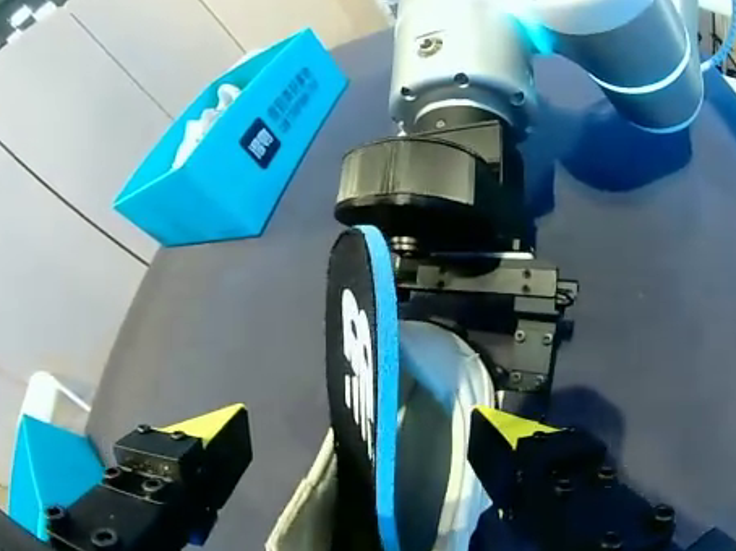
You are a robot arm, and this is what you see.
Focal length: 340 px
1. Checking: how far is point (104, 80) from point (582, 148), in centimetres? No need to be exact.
Just about 200 cm.
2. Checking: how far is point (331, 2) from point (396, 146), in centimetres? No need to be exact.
Just about 265 cm.
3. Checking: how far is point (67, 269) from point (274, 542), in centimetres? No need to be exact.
Just about 162 cm.
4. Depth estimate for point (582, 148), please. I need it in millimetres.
It's 266 mm away.
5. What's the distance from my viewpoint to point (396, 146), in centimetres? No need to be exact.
12 cm.
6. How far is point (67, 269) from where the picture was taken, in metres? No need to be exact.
Somewhere near 1.08 m.
